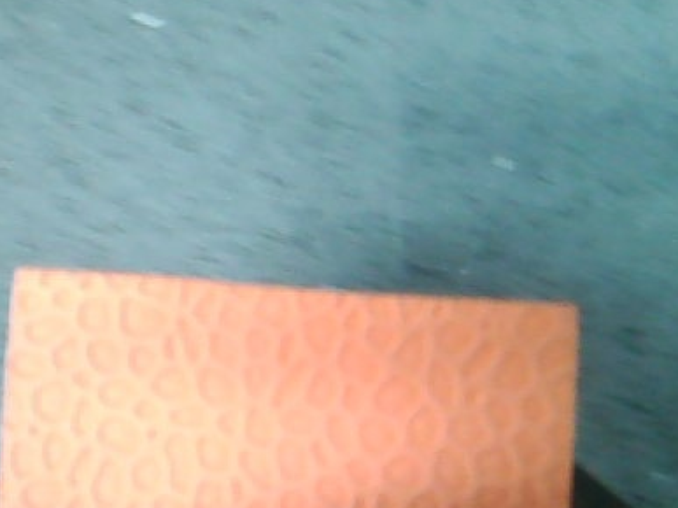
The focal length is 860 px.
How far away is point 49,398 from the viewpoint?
0.279 ft

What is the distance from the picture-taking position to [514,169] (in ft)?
0.77

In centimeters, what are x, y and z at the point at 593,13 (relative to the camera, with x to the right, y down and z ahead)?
(6.8, -6.5, 24.3)

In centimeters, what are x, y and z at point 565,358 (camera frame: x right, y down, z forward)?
(2.2, 1.0, 8.8)

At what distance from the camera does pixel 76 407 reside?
0.278 feet

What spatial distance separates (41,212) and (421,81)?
11.4cm

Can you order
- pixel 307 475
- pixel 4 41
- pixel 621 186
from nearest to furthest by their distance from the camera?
pixel 307 475 < pixel 621 186 < pixel 4 41

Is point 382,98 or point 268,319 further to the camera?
point 382,98

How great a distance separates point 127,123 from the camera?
0.807 feet

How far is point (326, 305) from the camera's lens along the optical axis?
87 millimetres

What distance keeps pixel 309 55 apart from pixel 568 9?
0.07m

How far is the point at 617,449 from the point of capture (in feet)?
0.72

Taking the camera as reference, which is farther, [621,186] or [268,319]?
[621,186]

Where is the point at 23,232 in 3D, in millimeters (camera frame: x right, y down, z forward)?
(-91, -6, 242)

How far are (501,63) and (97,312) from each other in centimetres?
17.9

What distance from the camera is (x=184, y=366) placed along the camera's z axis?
0.281ft

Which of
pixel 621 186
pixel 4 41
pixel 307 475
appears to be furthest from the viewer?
pixel 4 41

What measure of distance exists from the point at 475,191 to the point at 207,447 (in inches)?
6.42

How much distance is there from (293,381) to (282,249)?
0.497 feet

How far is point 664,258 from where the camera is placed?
0.749 ft

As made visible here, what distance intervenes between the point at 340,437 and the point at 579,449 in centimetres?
15.1

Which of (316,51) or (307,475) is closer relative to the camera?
(307,475)

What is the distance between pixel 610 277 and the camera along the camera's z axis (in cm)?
22.8
